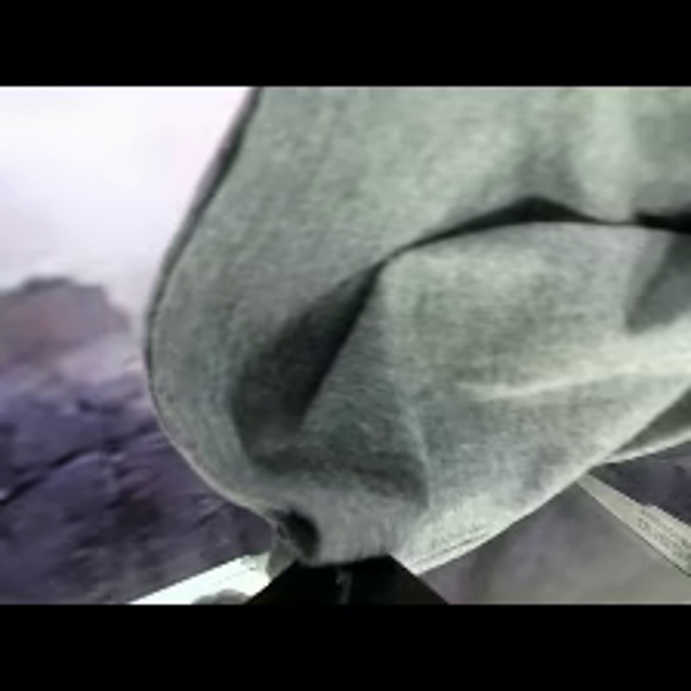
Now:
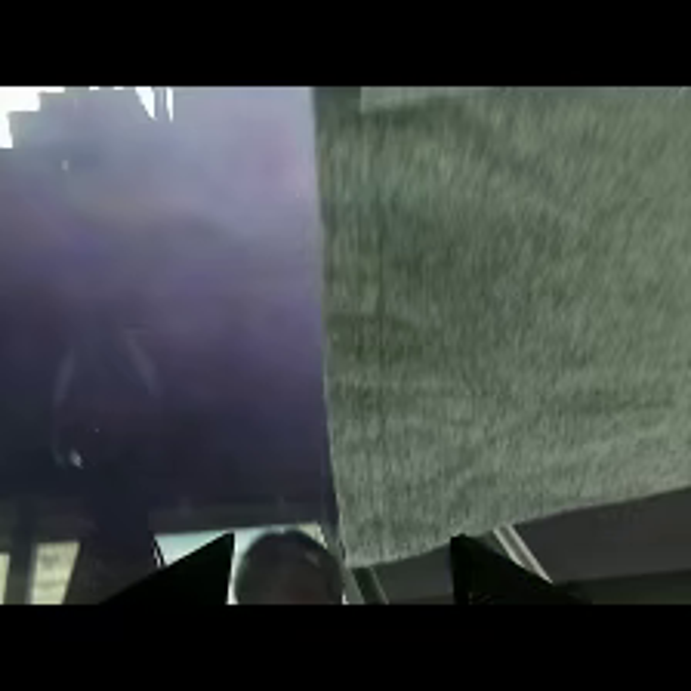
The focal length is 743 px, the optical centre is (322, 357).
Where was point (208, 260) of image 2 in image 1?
out of view
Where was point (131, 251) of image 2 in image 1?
out of view
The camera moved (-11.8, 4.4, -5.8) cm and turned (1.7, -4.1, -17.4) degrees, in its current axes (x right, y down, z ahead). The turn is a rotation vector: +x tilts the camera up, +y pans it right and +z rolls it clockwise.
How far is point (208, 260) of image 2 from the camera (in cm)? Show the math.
Same point in image 1: out of view, so can't triangulate
Estimated depth ≈ 20.8 cm
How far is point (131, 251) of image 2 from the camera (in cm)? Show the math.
Same point in image 1: out of view, so can't triangulate
Estimated depth ≈ 20.1 cm
